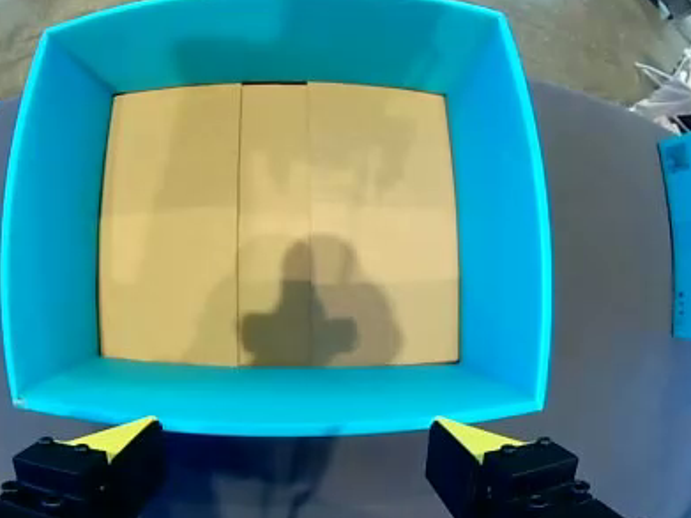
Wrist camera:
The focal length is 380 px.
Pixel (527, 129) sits 22.7 cm from the camera.
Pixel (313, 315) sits 33.6 cm from the camera.
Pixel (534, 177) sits 22.5 cm from the camera.
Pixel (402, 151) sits 35.6 cm from the camera.
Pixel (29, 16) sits 98.1 cm from the camera.
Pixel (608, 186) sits 40.1 cm from the camera.
